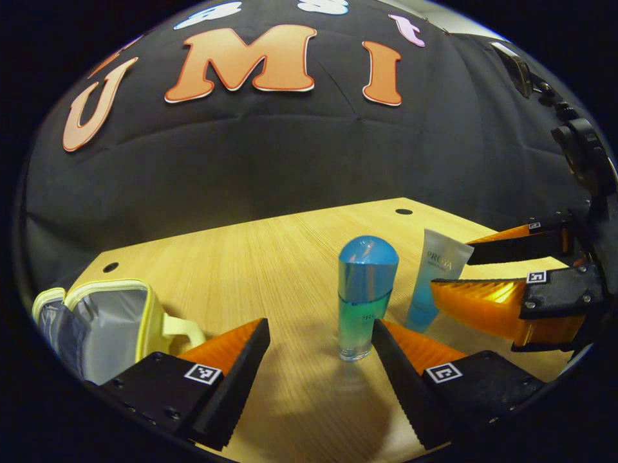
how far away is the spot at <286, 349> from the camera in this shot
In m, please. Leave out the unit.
0.184
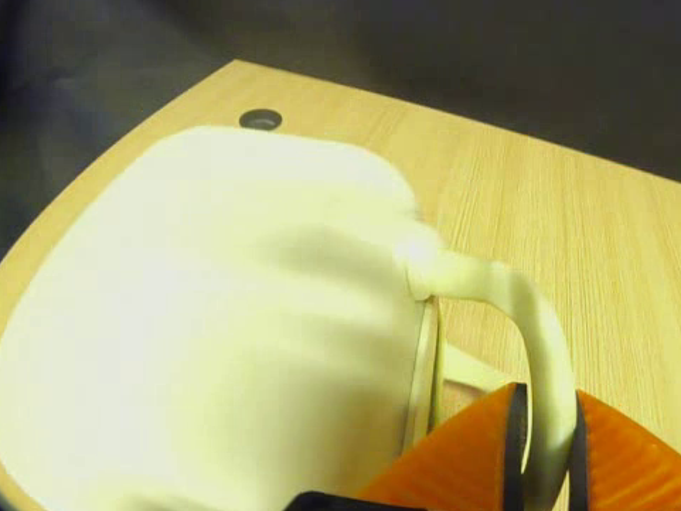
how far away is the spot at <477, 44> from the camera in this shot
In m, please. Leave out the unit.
0.466
